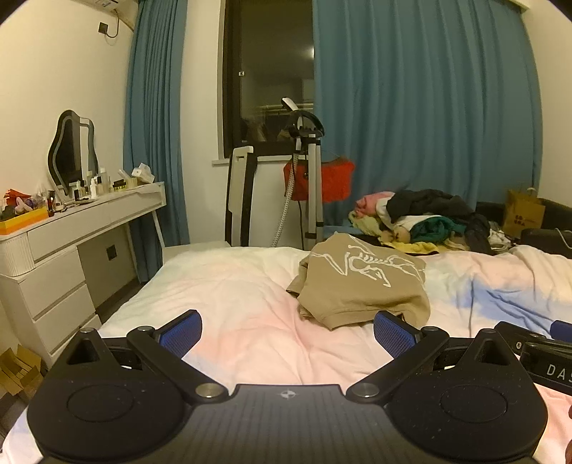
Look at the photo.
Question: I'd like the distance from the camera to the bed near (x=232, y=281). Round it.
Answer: 55 centimetres

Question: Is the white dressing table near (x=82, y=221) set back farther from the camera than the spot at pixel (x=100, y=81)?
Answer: No

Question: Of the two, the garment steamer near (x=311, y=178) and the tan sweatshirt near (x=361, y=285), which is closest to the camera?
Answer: The tan sweatshirt

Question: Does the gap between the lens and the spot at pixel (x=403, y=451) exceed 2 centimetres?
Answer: Yes

